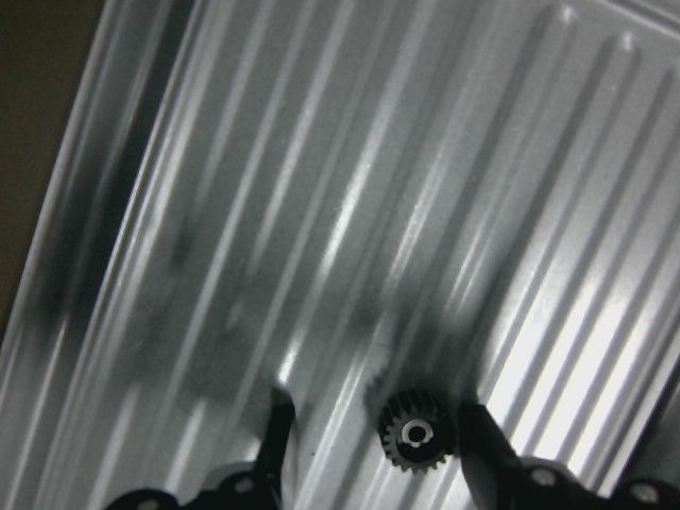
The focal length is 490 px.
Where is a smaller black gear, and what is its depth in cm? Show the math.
Position in the image: (414, 427)
Edges: (380, 439), (451, 421)
Size in the image = √((451 − 380)² + (439 − 421)²) = 73 px
Actual size ≈ 2.3 cm
Distance = focal length × actual size / size in the image = 490 × 2.3 / 73 = 15.4 cm
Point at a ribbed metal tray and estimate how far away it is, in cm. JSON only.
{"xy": [343, 202], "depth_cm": 14.4}
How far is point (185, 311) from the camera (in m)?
0.15
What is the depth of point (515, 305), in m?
0.15
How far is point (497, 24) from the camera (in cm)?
13.7
